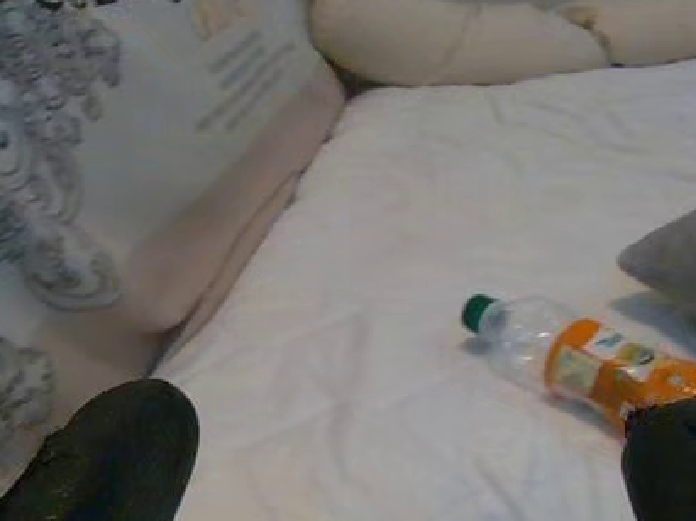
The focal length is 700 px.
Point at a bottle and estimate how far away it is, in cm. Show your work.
Position in the image: (549, 349)
Endpoints: (575, 399), (604, 327)
Span in the image = sqrt((604 - 575)^2 + (399 - 327)^2) = 78 px
True span ≈ 4.9 cm
Depth = focal length * true span / span in the image = 700 * 4.9 / 78 = 44.0 cm
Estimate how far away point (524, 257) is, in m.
0.636
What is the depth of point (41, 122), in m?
0.489
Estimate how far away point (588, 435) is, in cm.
43.4
